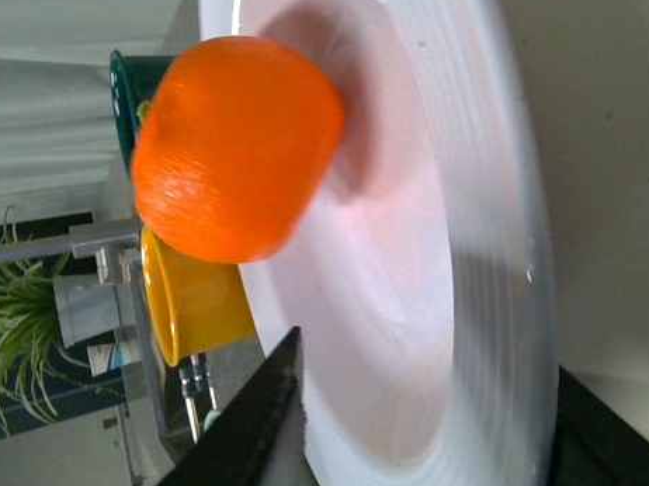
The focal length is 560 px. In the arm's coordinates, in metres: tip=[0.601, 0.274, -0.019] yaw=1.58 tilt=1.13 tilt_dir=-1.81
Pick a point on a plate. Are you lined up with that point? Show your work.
Plate: at (415, 277)
Spot straight below the gripper: (591, 290)
Error right in the picture ≈ -0.058 m
Error up in the picture ≈ -0.018 m, after correcting for the viewing angle (in raw pixels, the point is above the landing spot)
Picture right, in the arm's axes = (cos(yaw), sin(yaw)) = (cos(1.58), sin(1.58)) = (-0.009, 1.000)
Picture up, in the arm's axes = (-sin(yaw), cos(yaw)) = (-1.000, -0.009)
Move = error right × picture right + error up × picture up = -0.058 × (-0.009, 1.000) + (-0.018) × (-1.000, -0.009) = (0.019, -0.058) m
New position = tip + move = (0.601, 0.274) + (0.019, -0.058) = (0.620, 0.216) m
Length of the move = √(0.019² + (-0.058)²) = 0.061 m
Lined up (within 0.02 m)? 0.061 ≥ 0.02, so no
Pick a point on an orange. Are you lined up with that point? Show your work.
Orange: at (239, 134)
Spot straight below the gripper: (591, 290)
Error right in the picture ≈ -0.077 m
Error up in the picture ≈ 0.026 m
Picture right, in the arm's axes = (cos(yaw), sin(yaw)) = (cos(1.58), sin(1.58)) = (-0.009, 1.000)
Picture up, in the arm's axes = (-sin(yaw), cos(yaw)) = (-1.000, -0.009)
Move = error right × picture right + error up × picture up = -0.077 × (-0.009, 1.000) + 0.026 × (-1.000, -0.009) = (-0.025, -0.077) m
New position = tip + move = (0.601, 0.274) + (-0.025, -0.077) = (0.576, 0.197) m
Length of the move = √((-0.025)² + (-0.077)²) = 0.081 m
Lined up (within 0.02 m)? 0.081 ≥ 0.02, so no
